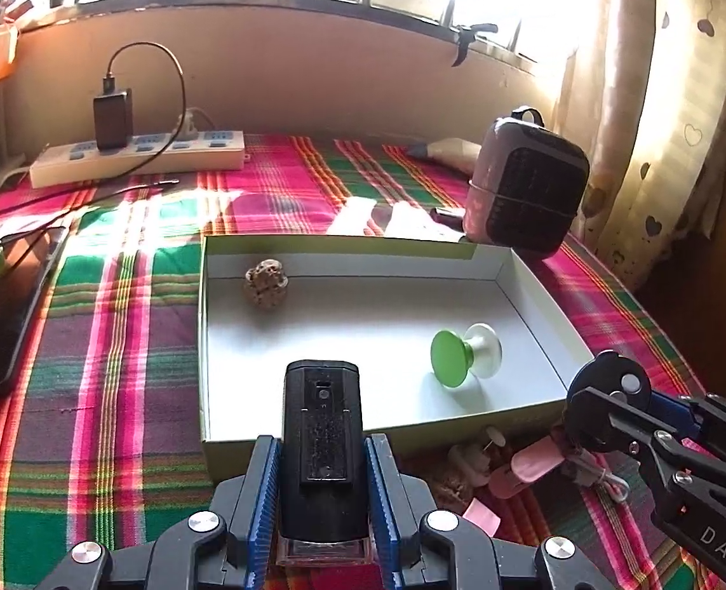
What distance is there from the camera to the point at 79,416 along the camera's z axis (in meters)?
0.152

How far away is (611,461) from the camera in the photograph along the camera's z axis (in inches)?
8.35

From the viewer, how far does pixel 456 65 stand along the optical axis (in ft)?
1.801

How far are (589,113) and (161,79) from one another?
24.77 inches

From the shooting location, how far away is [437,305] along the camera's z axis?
28.3 cm

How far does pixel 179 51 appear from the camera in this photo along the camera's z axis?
1.389ft

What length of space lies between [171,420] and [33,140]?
53.5cm

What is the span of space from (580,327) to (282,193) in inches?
12.26

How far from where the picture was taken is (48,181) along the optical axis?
12.54 inches

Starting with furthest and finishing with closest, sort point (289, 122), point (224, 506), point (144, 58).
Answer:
point (289, 122), point (144, 58), point (224, 506)

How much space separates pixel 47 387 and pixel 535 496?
27.8 centimetres

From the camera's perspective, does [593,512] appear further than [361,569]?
Yes

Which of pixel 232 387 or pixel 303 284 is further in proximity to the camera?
pixel 303 284

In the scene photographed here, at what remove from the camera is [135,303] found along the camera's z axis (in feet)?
0.717

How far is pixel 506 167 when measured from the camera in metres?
0.321

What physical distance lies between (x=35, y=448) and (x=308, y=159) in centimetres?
42.3

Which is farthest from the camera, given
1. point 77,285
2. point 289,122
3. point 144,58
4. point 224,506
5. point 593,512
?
point 289,122

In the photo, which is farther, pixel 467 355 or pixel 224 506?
pixel 467 355

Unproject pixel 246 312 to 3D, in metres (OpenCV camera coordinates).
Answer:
(-0.071, 0.010, 0.233)

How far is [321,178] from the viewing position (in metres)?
0.425

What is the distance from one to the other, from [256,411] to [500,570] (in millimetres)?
147

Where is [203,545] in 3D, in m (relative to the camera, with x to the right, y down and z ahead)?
(-0.031, 0.050, 0.062)

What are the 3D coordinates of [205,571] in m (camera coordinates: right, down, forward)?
(-0.029, 0.053, 0.057)
